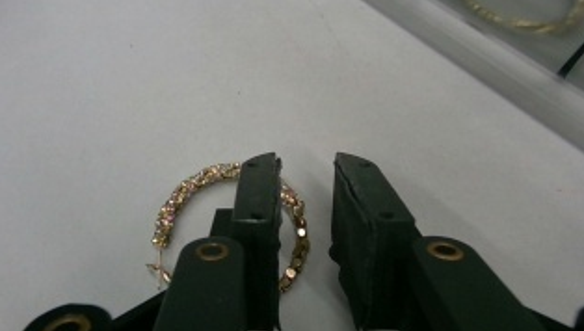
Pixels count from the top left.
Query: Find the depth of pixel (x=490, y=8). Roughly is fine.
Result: 15 cm
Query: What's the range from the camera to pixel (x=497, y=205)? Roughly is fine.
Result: 12 cm
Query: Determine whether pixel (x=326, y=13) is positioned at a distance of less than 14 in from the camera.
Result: Yes
